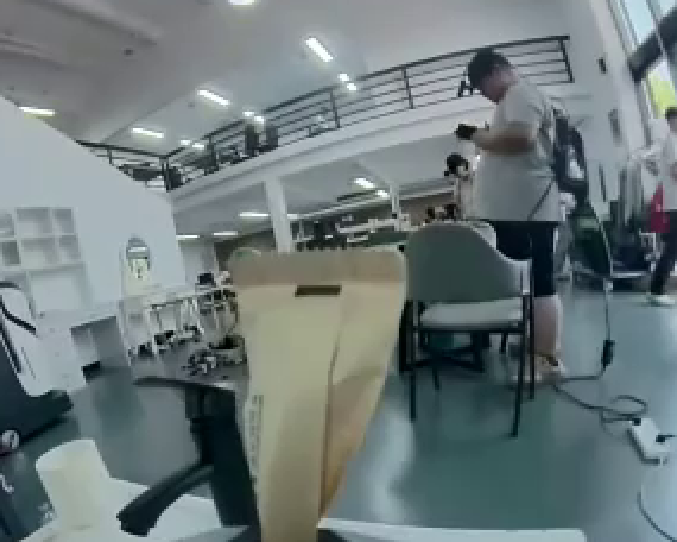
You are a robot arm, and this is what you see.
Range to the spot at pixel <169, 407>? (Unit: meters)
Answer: About 2.019 m from the camera.
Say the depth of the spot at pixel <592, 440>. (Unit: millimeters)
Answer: I'd say 1068 mm.
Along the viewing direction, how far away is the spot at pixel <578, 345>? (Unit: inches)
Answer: 79.8 in.
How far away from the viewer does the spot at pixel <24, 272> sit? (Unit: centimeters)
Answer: Estimated at 272.1 cm.
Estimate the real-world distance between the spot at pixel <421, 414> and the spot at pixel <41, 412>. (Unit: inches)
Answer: 93.6 in
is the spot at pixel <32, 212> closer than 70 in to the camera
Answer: no
